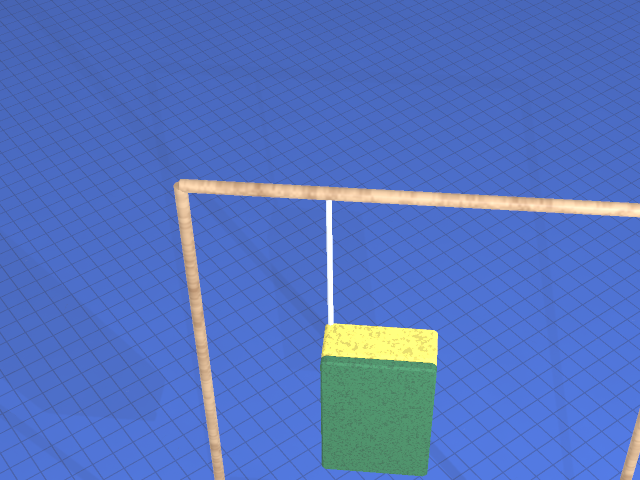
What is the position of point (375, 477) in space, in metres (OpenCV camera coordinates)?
(0.042, 0.178, 0.830)

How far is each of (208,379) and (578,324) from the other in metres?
0.43

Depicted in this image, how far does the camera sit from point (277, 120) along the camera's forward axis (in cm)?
116.1

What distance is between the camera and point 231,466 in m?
0.84

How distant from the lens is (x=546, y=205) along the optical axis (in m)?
0.50

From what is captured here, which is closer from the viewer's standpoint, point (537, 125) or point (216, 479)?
point (216, 479)

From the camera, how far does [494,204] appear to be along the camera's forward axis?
50.4 cm

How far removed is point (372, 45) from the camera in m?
1.26

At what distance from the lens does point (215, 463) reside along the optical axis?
2.173 feet

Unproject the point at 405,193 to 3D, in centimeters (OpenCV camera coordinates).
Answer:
(3.9, -2.1, 50.8)

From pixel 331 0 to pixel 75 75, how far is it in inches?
12.73

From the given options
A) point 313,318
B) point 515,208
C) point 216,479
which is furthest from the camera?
point 313,318

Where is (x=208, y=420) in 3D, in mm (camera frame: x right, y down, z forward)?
(-64, 103, 635)

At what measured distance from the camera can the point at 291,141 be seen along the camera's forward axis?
1134 mm

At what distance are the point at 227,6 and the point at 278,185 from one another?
86.2 centimetres

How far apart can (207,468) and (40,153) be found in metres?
0.44

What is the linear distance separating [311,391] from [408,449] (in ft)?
0.99

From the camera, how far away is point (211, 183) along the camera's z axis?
516 millimetres

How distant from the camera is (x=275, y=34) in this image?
1284 millimetres

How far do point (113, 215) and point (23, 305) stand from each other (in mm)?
133

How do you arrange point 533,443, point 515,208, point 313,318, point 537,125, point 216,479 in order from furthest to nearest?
point 537,125, point 313,318, point 533,443, point 216,479, point 515,208

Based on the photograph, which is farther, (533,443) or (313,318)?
(313,318)
